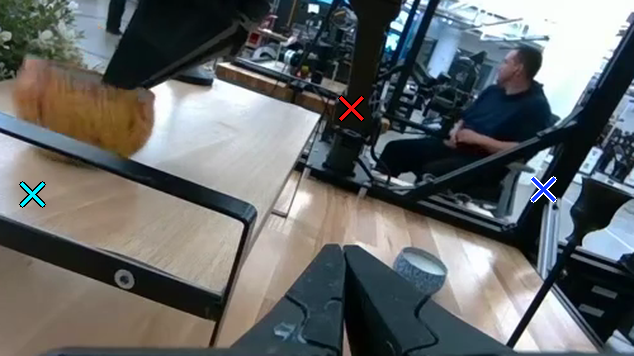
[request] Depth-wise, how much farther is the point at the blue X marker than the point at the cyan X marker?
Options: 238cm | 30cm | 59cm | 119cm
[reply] 59cm
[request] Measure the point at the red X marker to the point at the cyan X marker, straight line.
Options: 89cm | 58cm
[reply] 58cm
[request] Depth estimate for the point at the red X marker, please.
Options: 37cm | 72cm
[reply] 72cm
